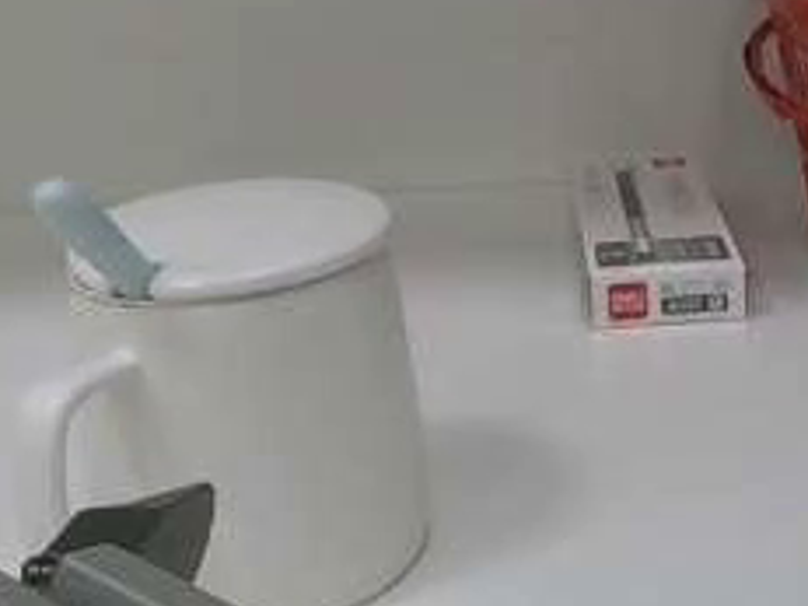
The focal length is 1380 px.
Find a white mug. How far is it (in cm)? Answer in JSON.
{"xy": [257, 376], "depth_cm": 32.9}
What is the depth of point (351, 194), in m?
0.377
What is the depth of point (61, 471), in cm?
31.0
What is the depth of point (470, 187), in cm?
68.8
